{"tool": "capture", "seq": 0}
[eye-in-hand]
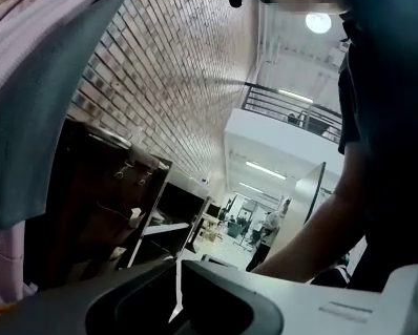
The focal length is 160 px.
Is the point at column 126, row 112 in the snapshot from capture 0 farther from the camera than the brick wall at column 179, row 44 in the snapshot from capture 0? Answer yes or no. no
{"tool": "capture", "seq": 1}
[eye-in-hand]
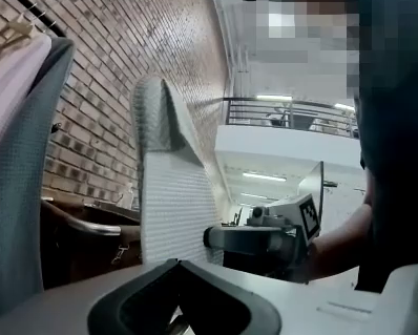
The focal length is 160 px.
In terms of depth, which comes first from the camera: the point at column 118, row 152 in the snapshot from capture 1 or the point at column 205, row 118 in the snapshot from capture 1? the point at column 118, row 152 in the snapshot from capture 1
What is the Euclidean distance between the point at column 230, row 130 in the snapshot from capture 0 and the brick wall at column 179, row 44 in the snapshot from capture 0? approx. 2.4 m
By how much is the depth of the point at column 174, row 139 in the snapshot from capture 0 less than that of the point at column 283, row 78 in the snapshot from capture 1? 2.9 m
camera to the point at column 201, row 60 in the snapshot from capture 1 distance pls approx. 2.1 m
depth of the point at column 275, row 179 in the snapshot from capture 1 approx. 4.3 m
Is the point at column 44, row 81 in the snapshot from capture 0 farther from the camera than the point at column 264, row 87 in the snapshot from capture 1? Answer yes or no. no
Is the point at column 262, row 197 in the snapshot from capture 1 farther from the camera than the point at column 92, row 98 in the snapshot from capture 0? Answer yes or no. yes
